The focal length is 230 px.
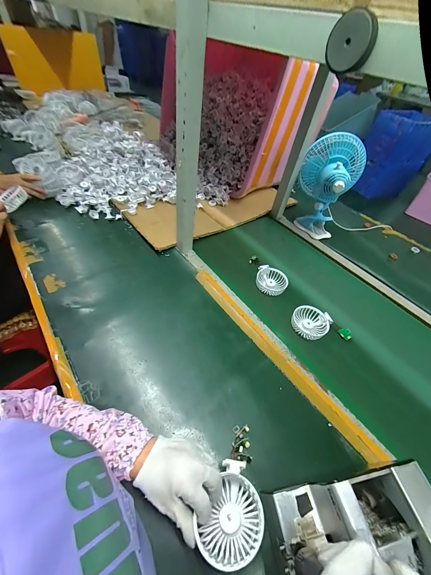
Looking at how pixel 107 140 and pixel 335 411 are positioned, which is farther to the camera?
pixel 107 140

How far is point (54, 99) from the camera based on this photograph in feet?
3.322

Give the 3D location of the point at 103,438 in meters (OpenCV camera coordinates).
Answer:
(-0.160, 0.217, 0.333)

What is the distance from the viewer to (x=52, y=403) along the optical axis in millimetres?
360

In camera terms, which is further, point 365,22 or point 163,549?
point 163,549

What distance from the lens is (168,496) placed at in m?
0.294

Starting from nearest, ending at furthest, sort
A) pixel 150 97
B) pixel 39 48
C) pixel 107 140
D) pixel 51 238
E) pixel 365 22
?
pixel 365 22 → pixel 51 238 → pixel 107 140 → pixel 39 48 → pixel 150 97

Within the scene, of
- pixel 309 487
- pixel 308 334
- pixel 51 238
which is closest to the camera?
pixel 309 487

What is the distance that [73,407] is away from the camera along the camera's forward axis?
36.4 cm

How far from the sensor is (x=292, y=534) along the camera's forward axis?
292 mm

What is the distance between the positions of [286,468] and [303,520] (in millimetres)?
100

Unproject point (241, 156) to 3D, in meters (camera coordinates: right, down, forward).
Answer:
(0.105, -0.538, 0.957)

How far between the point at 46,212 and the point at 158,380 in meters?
0.659

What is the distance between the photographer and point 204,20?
365 mm

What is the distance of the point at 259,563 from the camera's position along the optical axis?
1.064ft

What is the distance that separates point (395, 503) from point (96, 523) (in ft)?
1.137

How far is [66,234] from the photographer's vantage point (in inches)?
28.56

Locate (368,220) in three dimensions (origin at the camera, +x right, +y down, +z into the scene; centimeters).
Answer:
(66.5, -29.3, 101.2)

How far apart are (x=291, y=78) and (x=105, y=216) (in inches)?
28.77

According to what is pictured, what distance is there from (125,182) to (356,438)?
979 mm

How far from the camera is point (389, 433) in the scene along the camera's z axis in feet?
1.750

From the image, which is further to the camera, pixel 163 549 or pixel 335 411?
pixel 335 411

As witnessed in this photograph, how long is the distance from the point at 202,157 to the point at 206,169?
0.063 m
